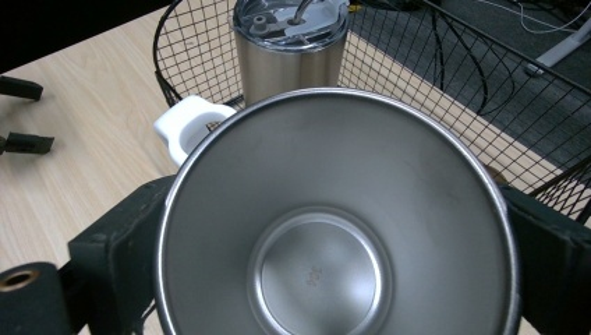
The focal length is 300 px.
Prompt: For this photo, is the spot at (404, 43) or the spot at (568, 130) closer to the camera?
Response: spot at (568, 130)

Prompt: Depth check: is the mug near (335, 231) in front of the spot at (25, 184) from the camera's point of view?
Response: yep

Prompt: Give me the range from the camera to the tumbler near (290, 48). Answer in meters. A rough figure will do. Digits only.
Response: 0.21

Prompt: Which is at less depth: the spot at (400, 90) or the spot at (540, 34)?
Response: spot at (400, 90)

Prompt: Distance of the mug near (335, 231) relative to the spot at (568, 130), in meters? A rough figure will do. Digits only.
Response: 1.52

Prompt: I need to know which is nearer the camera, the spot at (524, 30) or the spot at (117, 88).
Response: spot at (117, 88)

